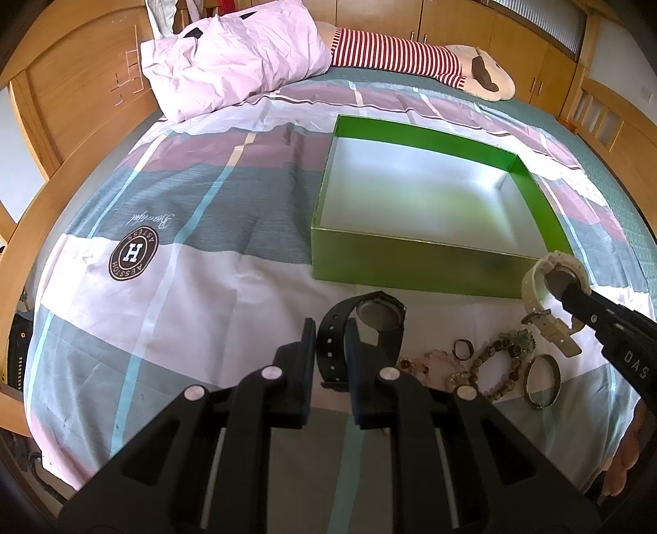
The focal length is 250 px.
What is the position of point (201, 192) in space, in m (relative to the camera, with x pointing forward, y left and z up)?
(0.303, 0.172, 0.094)

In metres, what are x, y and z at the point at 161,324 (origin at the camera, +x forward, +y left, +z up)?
(0.199, 0.160, -0.060)

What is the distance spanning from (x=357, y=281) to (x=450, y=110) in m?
0.583

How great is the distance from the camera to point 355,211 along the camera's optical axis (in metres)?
0.285

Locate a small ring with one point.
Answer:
(462,349)

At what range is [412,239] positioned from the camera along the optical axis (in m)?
0.173

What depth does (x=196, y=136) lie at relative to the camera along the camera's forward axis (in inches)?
15.55

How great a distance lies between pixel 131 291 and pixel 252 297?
0.489 ft

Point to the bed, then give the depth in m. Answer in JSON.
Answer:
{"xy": [185, 267], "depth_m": 0.234}

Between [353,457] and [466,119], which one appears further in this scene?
[466,119]

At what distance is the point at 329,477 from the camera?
0.448ft

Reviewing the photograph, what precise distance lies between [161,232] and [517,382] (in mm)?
427

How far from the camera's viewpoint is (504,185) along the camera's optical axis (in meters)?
0.314

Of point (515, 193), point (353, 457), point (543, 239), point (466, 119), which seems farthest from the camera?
point (466, 119)

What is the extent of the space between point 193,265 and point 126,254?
0.115m

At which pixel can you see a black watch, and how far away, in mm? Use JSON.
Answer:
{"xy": [380, 314], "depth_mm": 159}

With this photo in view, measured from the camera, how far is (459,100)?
56.5 centimetres

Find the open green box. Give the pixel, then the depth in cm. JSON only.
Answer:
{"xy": [411, 271], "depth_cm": 20.4}

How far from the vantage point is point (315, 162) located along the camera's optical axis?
0.341 metres

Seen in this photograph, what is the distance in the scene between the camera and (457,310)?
21.8 cm

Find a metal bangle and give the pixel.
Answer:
[542, 380]
